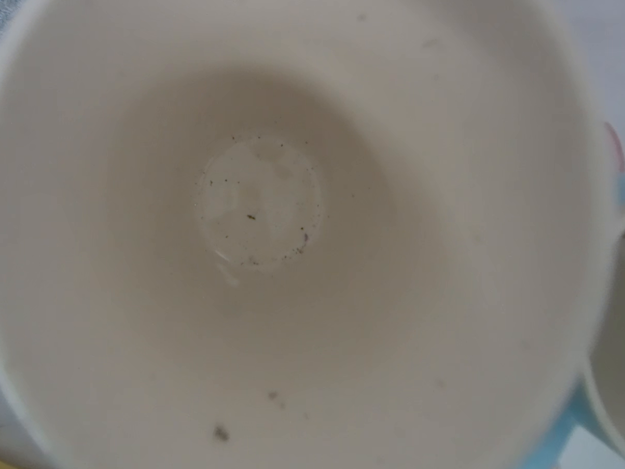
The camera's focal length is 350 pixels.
Query: Along the viewing direction, how far away is the point at column 23, row 463? Tell me briefly.
Result: Roughly 191 millimetres from the viewpoint.
Query: Nearer to camera: the point at column 593, row 17, or the point at column 219, row 449? Answer in a sentence.
Result: The nearer one is the point at column 219, row 449.
Query: Now determine: the point at column 571, row 421 or the point at column 574, row 442, which is farther from the camera? Answer in a sentence.
Result: The point at column 574, row 442 is more distant.
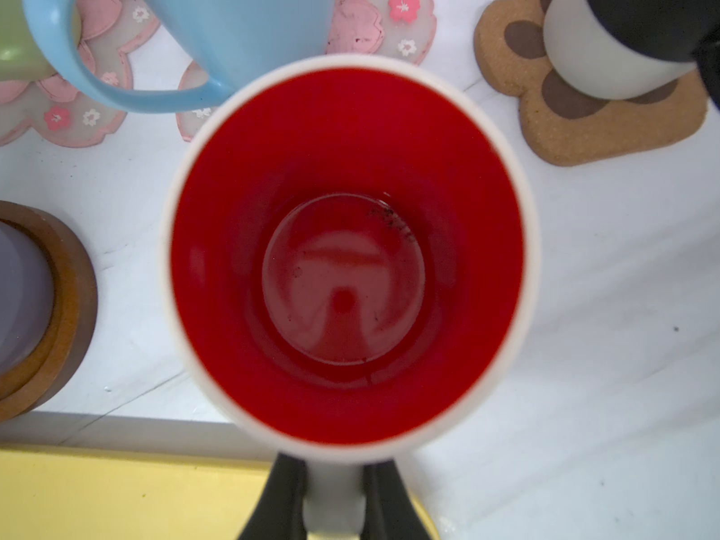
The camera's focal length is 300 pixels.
Query: Along the viewing direction, how far away is the point at column 676, row 107? Tell me briefly.
Result: Roughly 167 millimetres from the viewpoint.
Query: Nearer to camera: the point at column 526, row 142, or the point at column 526, row 241? Answer in a sentence.
Result: The nearer one is the point at column 526, row 241.
Query: Now determine: the point at column 602, row 406 or the point at column 263, row 89, which is farther from the camera? Answer in a sentence.
Result: The point at column 602, row 406 is more distant.
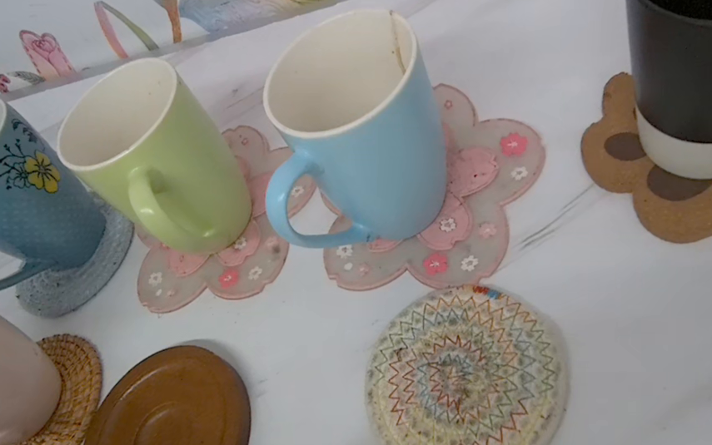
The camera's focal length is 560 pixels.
Query: Along the viewing direction, how far away is the point at column 197, row 412? Tell me briefly.
Result: Roughly 331 millimetres from the viewpoint.
Query: Nearer to camera: the point at column 684, row 66, or the point at column 384, row 87? Answer in a sentence.
Result: The nearer one is the point at column 684, row 66.
Query: Now determine: the point at column 47, row 432 or the point at column 130, row 154, which is farther from the camera? Answer in a sentence.
Result: The point at column 47, row 432 is more distant.
